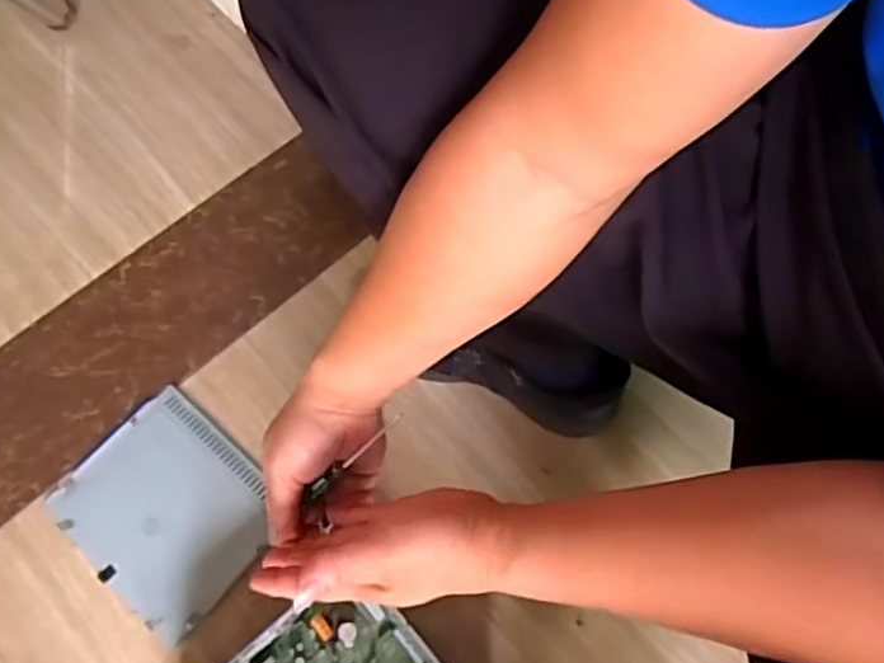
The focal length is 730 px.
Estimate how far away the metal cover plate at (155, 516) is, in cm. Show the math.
Endpoints: (100, 445), (234, 586)
Actual span ≈ 18.1 cm
Span in the image = √((234 − 100)² + (586 − 445)²) = 195 px
Depth = focal length × actual span / span in the image = 730 × 18.1 / 195 = 67.8 cm
